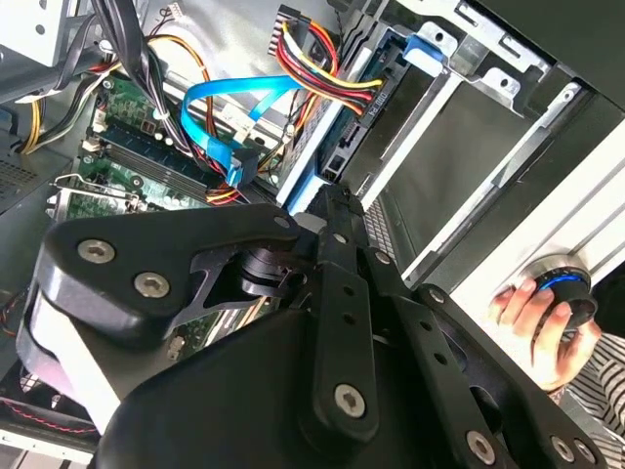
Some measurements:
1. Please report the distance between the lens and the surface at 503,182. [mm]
approx. 180 mm
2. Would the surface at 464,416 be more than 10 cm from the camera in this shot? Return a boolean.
false
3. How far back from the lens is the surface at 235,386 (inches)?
approx. 2.5 in
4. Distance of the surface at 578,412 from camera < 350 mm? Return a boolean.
false
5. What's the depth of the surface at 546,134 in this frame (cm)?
approx. 16.7 cm
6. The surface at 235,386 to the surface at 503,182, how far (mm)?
approx. 163 mm
